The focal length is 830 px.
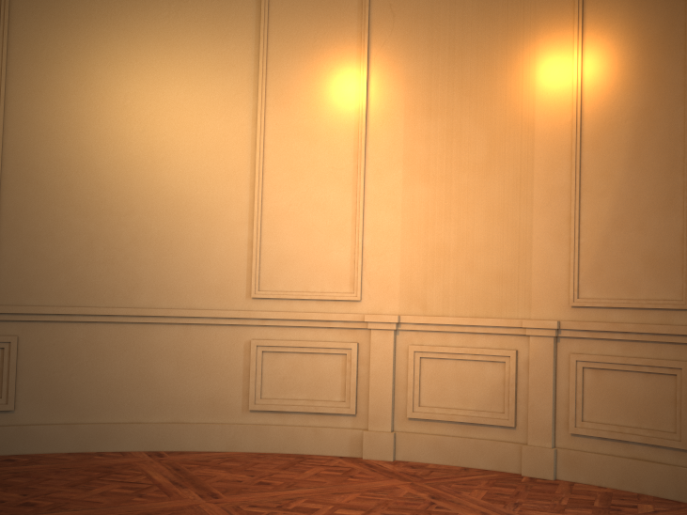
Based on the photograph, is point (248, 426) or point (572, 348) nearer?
point (572, 348)

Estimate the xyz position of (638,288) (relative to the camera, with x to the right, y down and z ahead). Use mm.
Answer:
(1578, 163, 4353)

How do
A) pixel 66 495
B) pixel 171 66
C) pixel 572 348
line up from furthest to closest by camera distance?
pixel 171 66 → pixel 572 348 → pixel 66 495

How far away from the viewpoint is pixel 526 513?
3.83m

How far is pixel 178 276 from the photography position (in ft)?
17.7

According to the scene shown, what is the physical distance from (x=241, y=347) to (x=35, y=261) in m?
1.34

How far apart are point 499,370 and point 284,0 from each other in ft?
8.98

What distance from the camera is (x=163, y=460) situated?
4.99 meters

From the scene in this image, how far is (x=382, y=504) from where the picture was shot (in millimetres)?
3988

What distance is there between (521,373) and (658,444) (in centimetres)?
88

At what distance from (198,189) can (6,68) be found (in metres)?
1.33

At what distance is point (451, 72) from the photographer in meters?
5.11

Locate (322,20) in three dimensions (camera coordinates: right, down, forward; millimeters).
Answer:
(-131, -1530, 5407)

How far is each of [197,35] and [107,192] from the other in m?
1.16

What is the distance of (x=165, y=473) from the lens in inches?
183

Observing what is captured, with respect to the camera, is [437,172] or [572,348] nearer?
[572,348]

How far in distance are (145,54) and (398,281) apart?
2.17 meters

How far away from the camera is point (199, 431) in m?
5.31

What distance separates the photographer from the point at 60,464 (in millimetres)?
4854

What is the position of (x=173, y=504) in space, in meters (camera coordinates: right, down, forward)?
(-0.79, 1.15, 3.96)

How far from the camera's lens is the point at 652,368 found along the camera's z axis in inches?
167

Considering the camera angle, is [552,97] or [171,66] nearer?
[552,97]

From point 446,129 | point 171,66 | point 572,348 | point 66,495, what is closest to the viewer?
point 66,495
